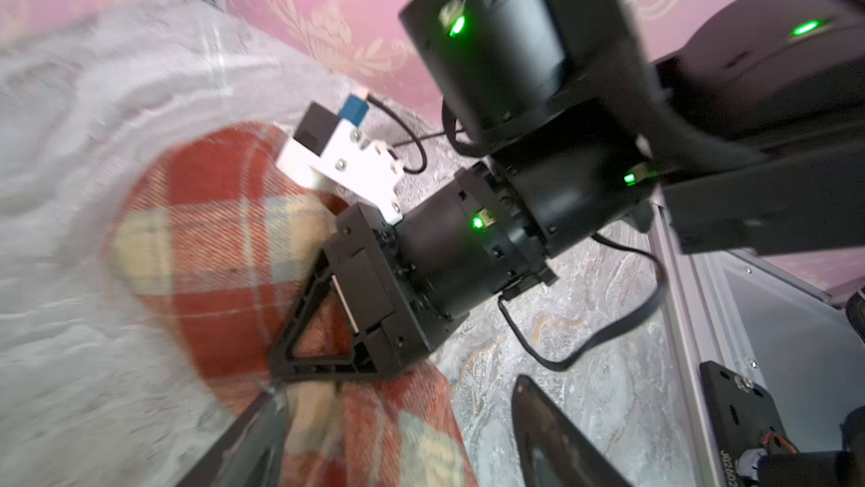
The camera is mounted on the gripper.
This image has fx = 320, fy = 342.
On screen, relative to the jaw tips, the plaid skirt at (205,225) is higher.
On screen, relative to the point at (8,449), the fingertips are higher.
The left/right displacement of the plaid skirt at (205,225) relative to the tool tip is 10.3 cm left.
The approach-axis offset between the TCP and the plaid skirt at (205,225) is 8.6 cm.
